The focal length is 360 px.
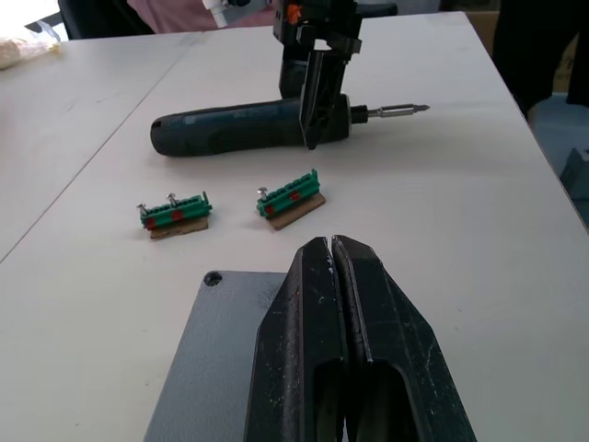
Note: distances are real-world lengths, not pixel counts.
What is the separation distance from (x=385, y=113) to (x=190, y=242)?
19.1cm

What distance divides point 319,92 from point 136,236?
0.544 feet

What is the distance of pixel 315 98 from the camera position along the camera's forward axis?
0.851 ft

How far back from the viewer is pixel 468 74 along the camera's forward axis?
0.39 metres

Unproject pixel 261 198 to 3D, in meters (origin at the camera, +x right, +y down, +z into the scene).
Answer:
(-0.022, -0.014, 0.246)

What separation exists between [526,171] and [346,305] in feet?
0.86

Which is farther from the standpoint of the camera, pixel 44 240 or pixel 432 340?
pixel 44 240

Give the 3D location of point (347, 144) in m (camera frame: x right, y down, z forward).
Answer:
(0.045, -0.064, 0.306)

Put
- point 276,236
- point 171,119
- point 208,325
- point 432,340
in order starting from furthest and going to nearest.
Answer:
1. point 171,119
2. point 276,236
3. point 208,325
4. point 432,340

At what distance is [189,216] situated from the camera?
0.25 meters

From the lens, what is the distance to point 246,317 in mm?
137

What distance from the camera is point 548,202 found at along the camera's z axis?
24.2cm

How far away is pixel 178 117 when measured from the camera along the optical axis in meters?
0.31

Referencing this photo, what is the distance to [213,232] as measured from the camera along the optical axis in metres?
0.25

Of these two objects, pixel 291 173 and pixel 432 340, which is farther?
pixel 291 173

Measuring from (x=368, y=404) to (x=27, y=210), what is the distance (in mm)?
328

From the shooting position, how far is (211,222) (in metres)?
0.26

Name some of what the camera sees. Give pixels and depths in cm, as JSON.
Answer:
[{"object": "grey square lid", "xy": [215, 368], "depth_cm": 12.4}]
